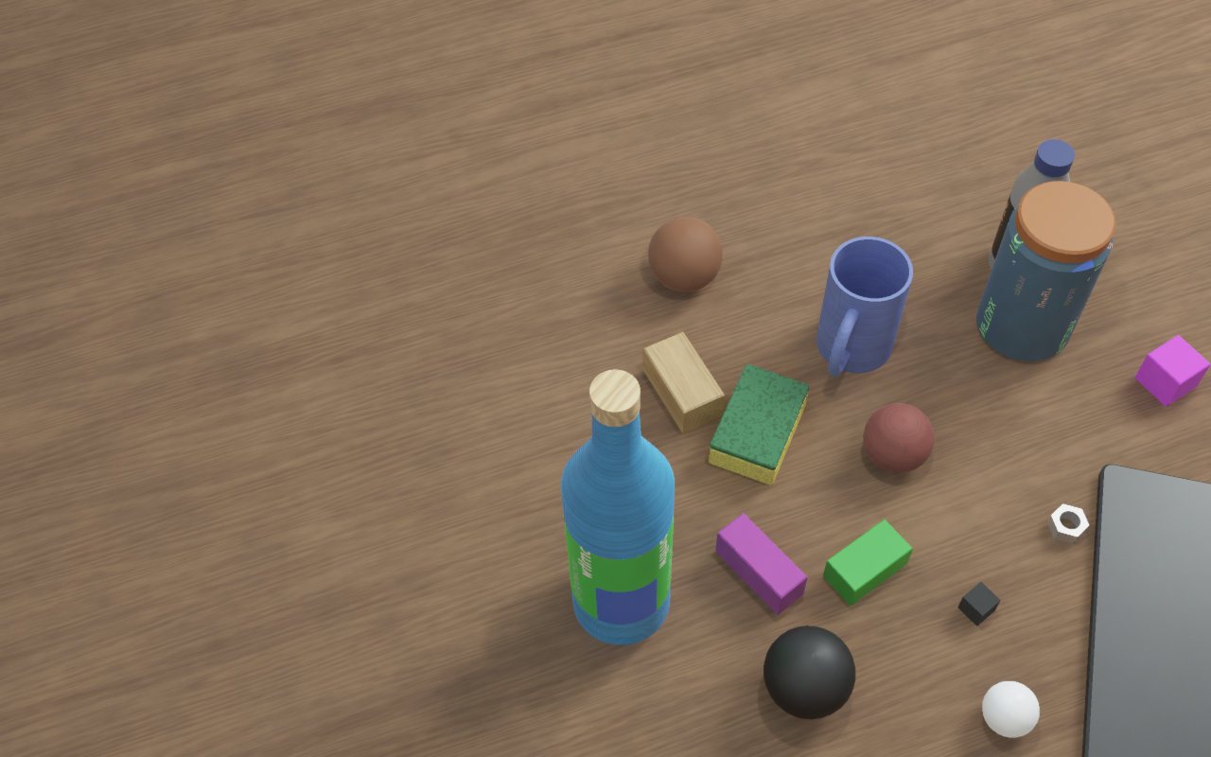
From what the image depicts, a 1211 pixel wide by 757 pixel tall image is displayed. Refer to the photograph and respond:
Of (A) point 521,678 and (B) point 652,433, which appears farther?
(B) point 652,433

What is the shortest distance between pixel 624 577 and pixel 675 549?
15.1cm

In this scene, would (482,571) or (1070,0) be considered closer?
(482,571)

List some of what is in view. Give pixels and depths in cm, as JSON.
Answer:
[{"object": "block", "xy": [867, 562], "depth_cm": 103.1}, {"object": "mug", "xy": [860, 317], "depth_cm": 109.4}]

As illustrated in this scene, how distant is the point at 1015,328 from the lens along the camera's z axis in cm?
112.7

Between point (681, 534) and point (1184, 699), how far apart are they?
1.283ft

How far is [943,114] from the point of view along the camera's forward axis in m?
1.33

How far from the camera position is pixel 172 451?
3.716ft

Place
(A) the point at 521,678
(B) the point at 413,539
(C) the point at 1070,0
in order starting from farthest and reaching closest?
(C) the point at 1070,0, (B) the point at 413,539, (A) the point at 521,678

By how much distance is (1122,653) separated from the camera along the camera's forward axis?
1.00m

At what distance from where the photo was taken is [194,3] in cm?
144.1

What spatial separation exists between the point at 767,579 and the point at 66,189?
778 mm

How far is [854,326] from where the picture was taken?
1107 millimetres

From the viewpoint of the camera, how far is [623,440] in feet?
2.69

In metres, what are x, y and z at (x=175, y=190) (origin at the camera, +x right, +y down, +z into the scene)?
(-0.415, -0.181, 1.294)

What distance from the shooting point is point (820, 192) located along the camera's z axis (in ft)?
4.18

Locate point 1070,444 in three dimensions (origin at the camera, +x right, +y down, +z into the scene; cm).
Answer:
(38.7, 5.5, 111.7)

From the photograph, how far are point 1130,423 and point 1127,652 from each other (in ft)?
0.70
